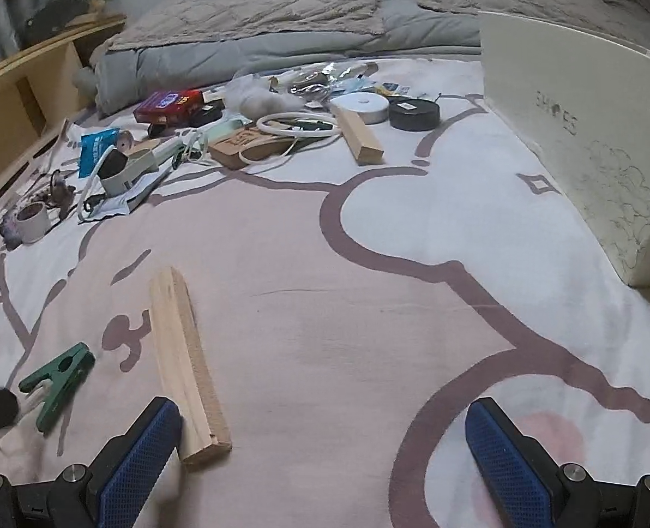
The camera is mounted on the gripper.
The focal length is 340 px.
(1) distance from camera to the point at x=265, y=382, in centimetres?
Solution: Depth: 12 centimetres.
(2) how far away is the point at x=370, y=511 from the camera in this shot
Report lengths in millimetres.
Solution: About 81 millimetres.
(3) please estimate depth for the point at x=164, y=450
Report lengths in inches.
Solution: About 3 inches from the camera.
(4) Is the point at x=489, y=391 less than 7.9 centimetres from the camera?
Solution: No.
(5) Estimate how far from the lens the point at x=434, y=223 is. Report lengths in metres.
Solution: 0.17 metres from the camera.
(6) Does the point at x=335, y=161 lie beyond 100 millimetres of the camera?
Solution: Yes.
